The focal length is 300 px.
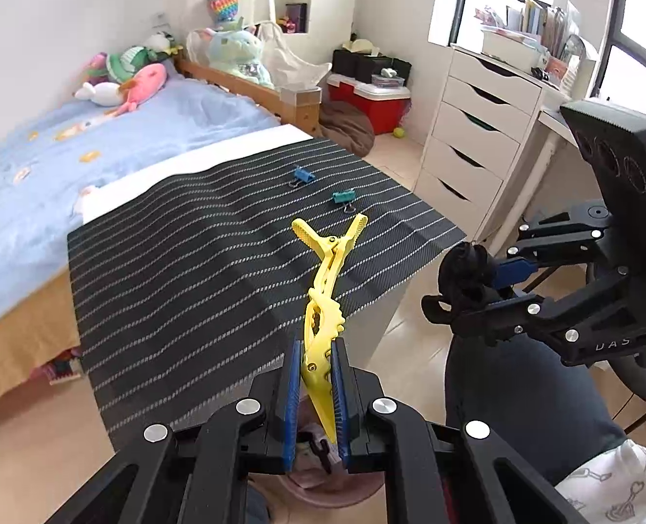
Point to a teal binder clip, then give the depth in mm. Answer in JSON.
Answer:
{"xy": [343, 198], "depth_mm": 357}

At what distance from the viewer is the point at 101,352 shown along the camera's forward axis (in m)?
0.204

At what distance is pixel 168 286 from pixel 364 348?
1.326ft

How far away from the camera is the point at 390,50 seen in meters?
1.454

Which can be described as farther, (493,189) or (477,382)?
(493,189)

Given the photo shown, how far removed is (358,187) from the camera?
38.9 centimetres

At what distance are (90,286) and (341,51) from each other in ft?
5.723

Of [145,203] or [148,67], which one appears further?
[148,67]

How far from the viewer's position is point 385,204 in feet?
1.218

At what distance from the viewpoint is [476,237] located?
3.412ft

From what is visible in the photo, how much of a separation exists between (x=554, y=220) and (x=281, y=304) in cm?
23.1

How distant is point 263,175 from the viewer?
0.396m

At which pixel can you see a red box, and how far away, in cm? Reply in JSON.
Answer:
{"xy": [375, 102], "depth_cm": 144.5}

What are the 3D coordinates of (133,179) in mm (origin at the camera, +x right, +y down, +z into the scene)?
(-288, -131, 381)

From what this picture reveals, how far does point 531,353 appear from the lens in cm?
24.8

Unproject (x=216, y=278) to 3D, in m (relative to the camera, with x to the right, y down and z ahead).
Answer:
(-0.098, 0.014, 0.265)

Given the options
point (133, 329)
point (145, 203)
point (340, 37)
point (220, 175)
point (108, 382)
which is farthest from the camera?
point (340, 37)

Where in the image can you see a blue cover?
(43, 160)

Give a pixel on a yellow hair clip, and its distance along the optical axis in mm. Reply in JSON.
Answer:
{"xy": [326, 287], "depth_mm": 135}

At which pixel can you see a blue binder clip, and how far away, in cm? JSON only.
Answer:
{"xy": [303, 175], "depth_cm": 38.6}

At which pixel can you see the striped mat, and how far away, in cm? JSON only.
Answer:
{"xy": [194, 277], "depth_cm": 26.4}

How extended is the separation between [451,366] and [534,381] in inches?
4.61

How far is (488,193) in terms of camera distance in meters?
0.921
